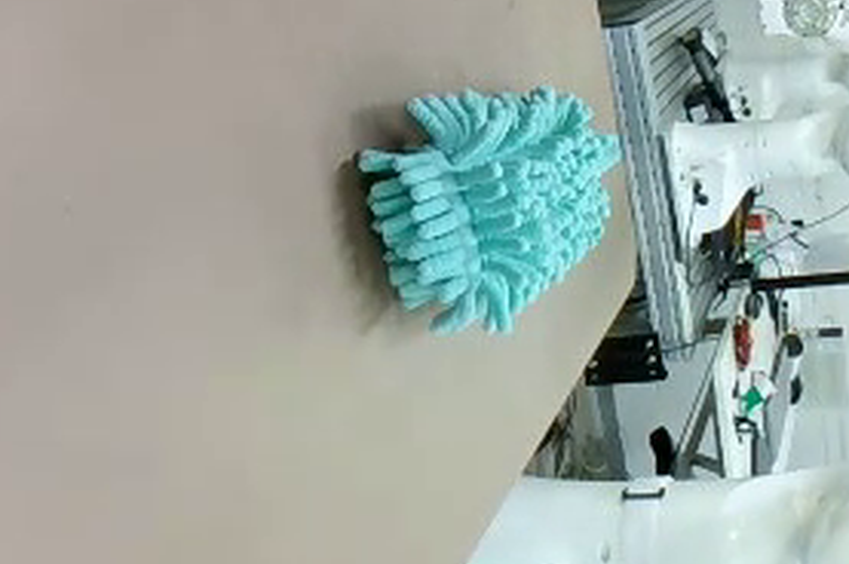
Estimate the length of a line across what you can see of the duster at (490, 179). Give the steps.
Physical span ≈ 11.1 cm
Edges: (484, 94), (501, 333)
Apparent span = √((501 - 484)² + (333 - 94)²) = 240 px
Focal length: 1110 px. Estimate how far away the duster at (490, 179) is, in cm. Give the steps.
Depth = focal length · physical span / apparent span = 1110 · 11.1 / 240 = 51.3 cm
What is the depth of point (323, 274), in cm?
45.2
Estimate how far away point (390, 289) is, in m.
0.506
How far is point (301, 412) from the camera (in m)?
0.429
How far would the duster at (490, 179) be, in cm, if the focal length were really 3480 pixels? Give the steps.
Depth = focal length · physical span / apparent span = 3480 · 11.1 / 240 = 160.9 cm
